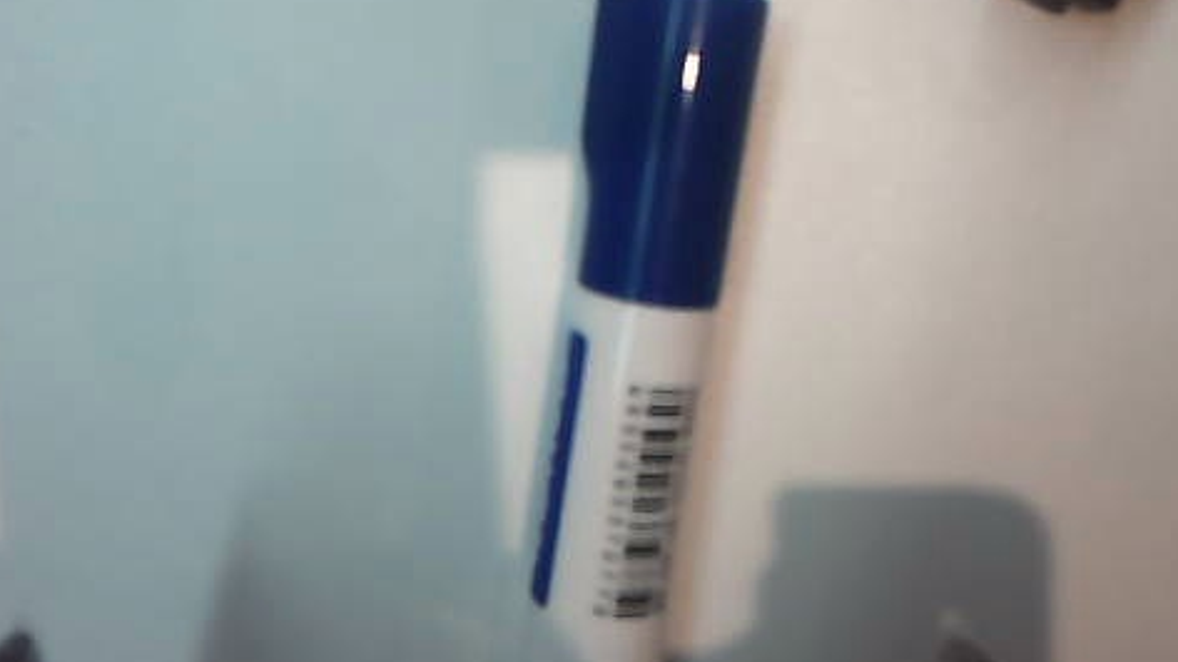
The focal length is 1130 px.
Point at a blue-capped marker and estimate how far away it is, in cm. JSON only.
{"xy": [676, 58], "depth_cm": 10.6}
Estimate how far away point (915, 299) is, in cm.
12.4
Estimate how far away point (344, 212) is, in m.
0.122
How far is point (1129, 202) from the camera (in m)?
0.123
